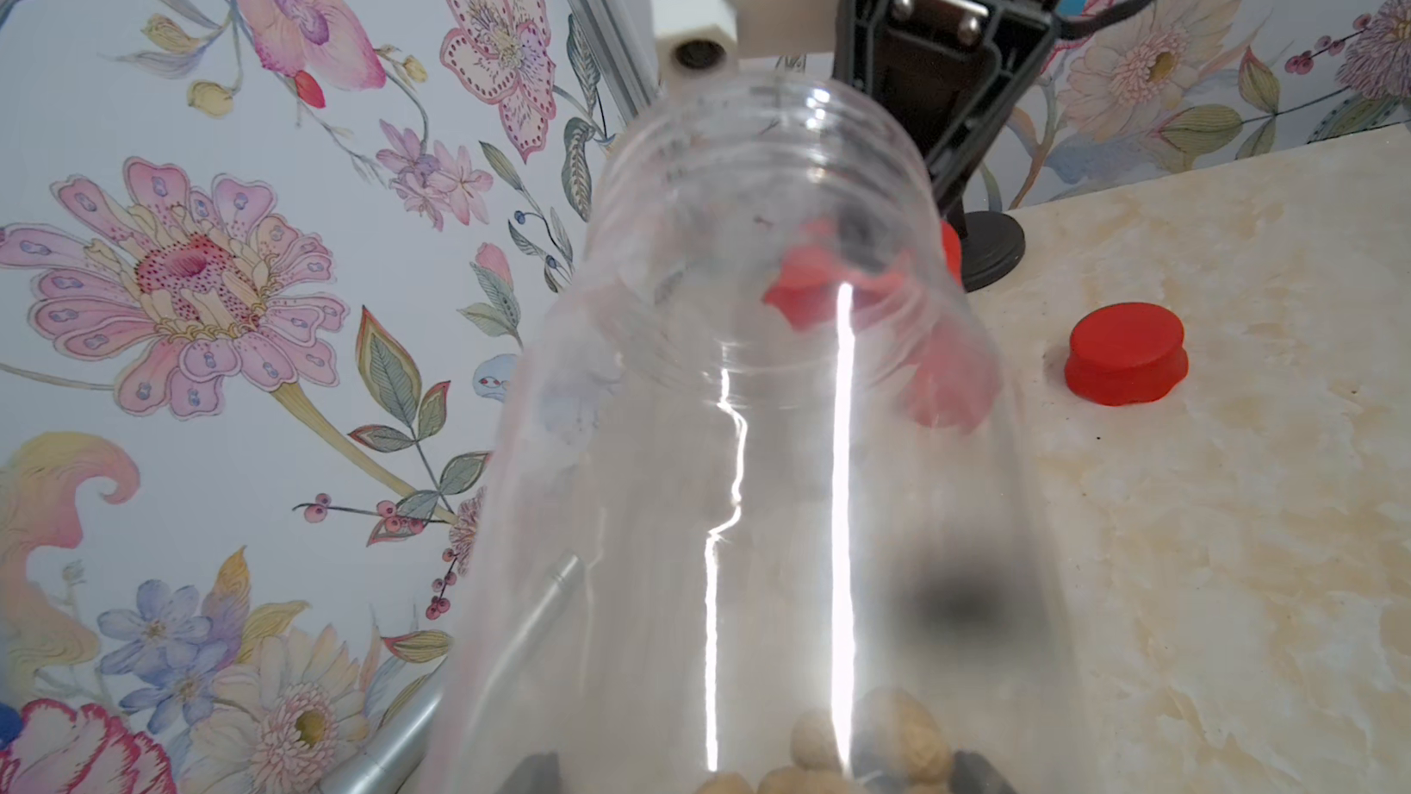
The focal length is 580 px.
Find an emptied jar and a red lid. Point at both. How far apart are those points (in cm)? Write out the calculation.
Emptied jar: pixel (756, 776), depth ≈ 4.8 cm
Red lid: pixel (1129, 362), depth ≈ 37.5 cm
Gap in the image plane ≈ 25.5 cm
Depth gap = 37.5 − 4.8 = 32.7 cm
Distance = √(gap in the image plane² + depth gap²) = √(25.5² + 32.7²) = 41.5 cm
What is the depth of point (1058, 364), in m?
0.437
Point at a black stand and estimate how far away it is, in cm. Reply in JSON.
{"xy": [991, 237], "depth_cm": 54.9}
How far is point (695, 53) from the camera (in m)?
0.207
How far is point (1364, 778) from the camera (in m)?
0.231
